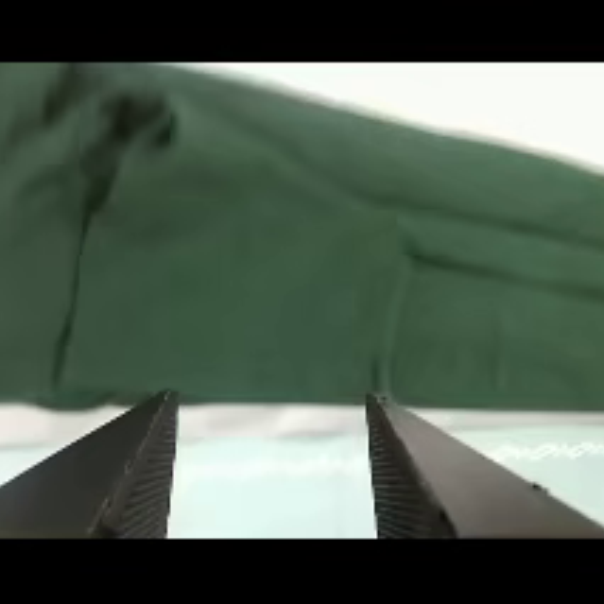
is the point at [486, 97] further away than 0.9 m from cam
No
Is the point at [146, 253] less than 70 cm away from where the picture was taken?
Yes
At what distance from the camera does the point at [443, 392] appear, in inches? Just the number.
16.2
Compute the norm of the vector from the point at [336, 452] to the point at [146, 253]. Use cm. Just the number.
15.0
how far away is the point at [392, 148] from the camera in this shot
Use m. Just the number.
0.409
